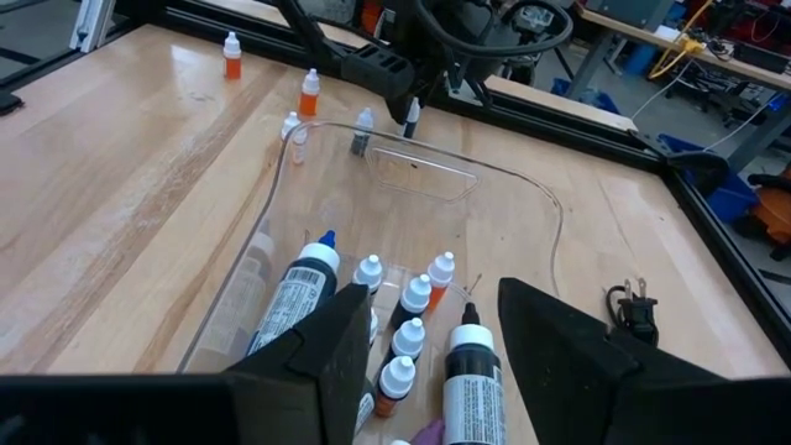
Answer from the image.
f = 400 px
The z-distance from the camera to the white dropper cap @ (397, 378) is eight inches.
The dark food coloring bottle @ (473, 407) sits eight inches from the camera.
